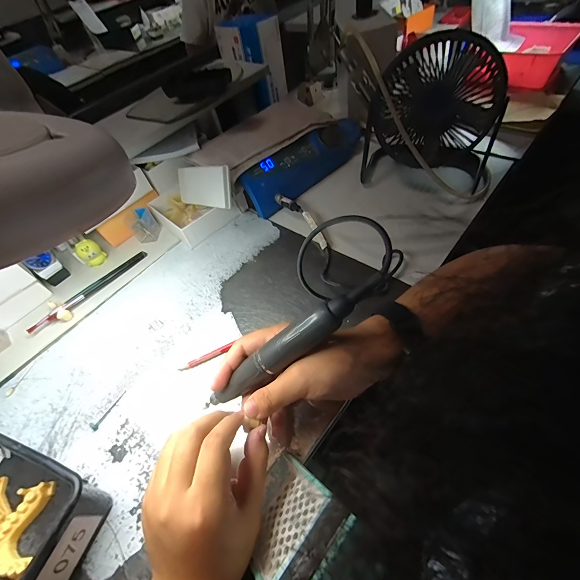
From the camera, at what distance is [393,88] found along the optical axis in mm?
459

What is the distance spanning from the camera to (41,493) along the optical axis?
29.1cm

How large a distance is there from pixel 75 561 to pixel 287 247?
401 mm

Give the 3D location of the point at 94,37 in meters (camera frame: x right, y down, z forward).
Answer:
(-1.008, -1.300, 1.539)

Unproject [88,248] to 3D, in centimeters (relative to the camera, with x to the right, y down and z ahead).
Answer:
(-32.3, -6.7, 48.0)

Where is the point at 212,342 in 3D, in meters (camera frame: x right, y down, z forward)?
(-0.098, 0.066, 0.377)

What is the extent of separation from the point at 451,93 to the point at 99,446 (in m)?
0.628

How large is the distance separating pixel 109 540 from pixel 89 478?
6.2 cm

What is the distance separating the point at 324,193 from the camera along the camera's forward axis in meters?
0.528

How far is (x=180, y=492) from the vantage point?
0.650ft

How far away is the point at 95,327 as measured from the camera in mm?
425

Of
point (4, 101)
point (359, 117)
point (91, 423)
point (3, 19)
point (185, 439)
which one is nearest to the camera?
point (185, 439)

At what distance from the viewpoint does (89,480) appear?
0.302 metres

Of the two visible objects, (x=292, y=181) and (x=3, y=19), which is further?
(x=3, y=19)

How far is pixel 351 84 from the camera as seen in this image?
532 millimetres

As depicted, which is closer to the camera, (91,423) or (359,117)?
(91,423)

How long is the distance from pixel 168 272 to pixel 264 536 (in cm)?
35.9

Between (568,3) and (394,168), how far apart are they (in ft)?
2.784

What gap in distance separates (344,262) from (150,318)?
284 millimetres

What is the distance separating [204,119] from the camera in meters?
0.575

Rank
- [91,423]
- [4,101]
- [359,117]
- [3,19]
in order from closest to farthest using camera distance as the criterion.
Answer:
1. [91,423]
2. [4,101]
3. [359,117]
4. [3,19]

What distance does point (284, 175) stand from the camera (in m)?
0.504

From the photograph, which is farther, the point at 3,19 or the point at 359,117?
the point at 3,19
